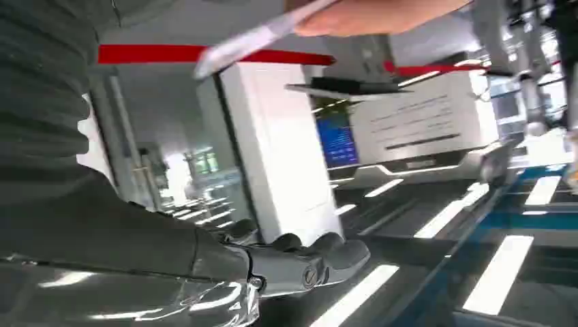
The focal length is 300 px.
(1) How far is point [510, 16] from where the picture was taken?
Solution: Close to 160.2 centimetres.
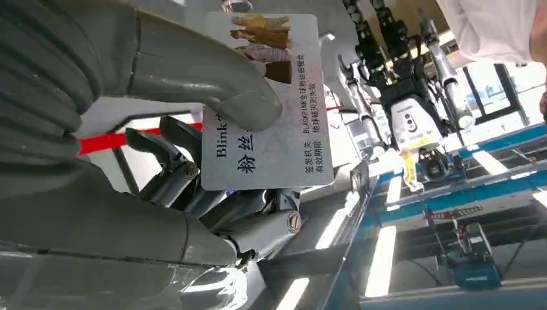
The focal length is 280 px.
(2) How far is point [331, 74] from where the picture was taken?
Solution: Close to 355.9 centimetres.
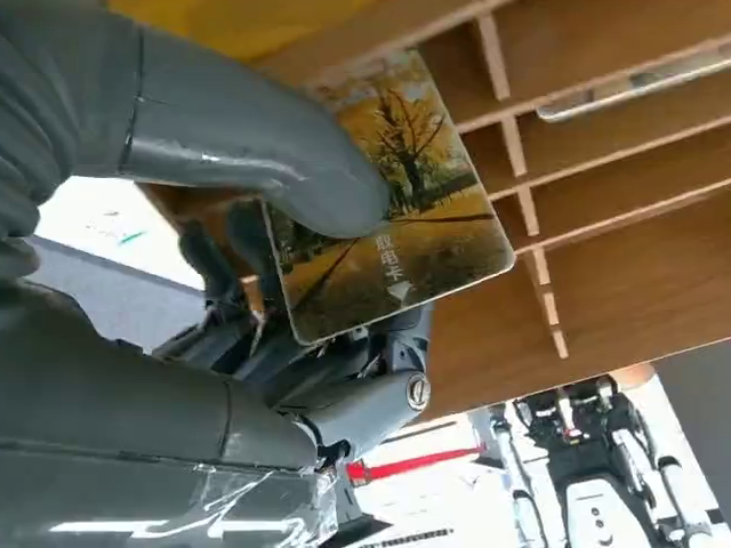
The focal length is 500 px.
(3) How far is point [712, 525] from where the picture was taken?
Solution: Close to 174.0 centimetres.
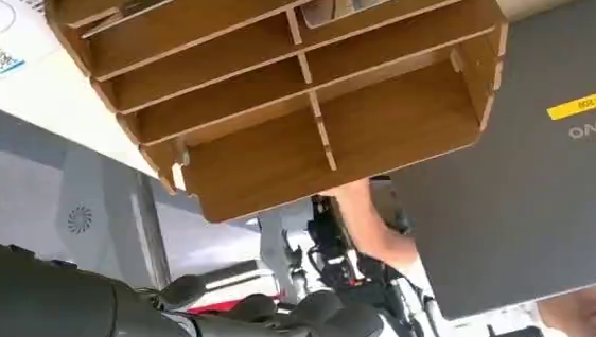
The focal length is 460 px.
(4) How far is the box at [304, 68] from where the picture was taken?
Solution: Close to 24.7 centimetres.
